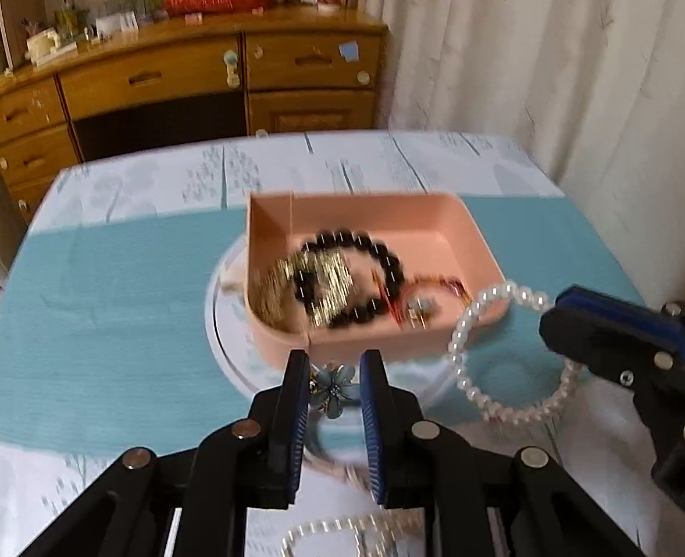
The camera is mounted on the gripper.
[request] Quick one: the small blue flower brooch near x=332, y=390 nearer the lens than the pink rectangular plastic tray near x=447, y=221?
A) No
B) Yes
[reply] B)
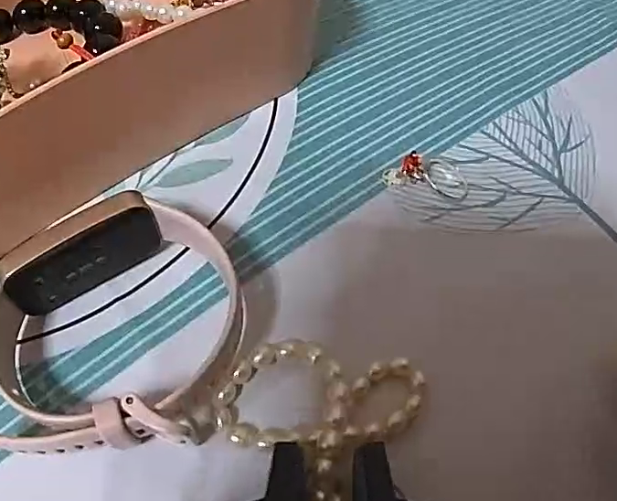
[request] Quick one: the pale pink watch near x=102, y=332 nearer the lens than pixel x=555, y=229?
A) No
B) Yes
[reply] B)
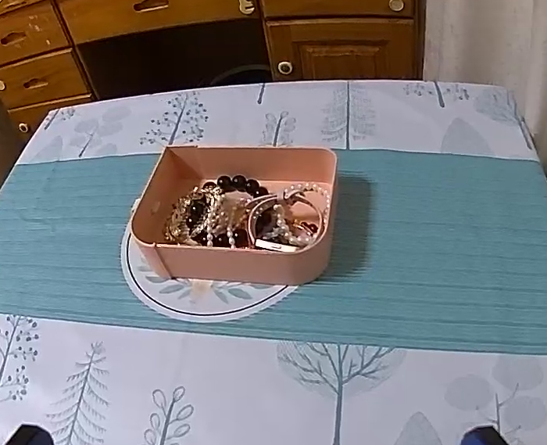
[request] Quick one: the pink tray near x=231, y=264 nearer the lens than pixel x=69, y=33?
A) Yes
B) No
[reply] A)
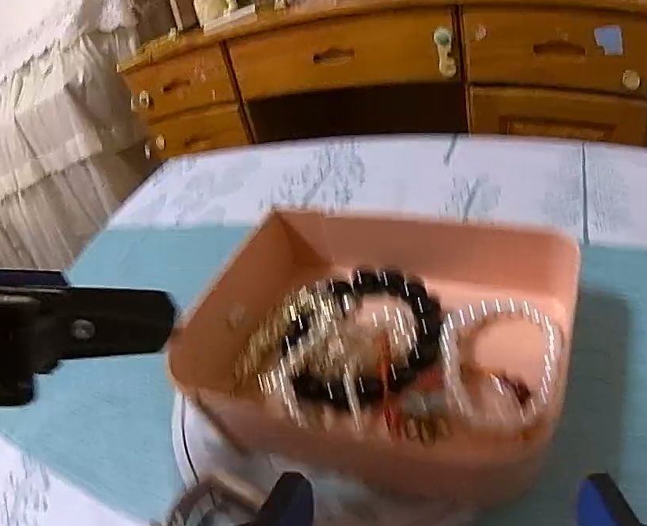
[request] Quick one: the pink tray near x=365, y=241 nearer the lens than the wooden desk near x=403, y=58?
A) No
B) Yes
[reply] B)
